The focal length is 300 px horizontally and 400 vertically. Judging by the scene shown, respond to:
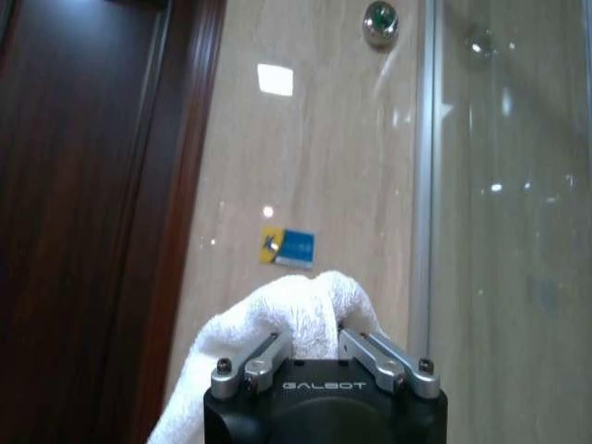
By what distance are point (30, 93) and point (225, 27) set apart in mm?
504

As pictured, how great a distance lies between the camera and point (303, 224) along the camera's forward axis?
0.66 metres

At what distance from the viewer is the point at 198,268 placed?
0.63m

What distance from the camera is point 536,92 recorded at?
29.35 inches

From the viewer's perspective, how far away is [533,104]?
2.424 feet

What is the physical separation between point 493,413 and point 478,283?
0.20 meters

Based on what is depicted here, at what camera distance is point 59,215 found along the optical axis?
28.19 inches

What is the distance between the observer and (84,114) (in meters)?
0.76

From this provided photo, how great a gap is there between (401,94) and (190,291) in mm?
588

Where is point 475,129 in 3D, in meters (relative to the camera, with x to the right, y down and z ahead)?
(0.414, -0.168, 0.712)

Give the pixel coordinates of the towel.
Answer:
[296, 310]

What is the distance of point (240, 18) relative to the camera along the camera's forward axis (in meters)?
0.72

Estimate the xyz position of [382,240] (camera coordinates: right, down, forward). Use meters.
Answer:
(0.179, 0.028, 0.662)

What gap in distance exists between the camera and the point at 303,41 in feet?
2.38

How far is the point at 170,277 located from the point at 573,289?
87.8cm
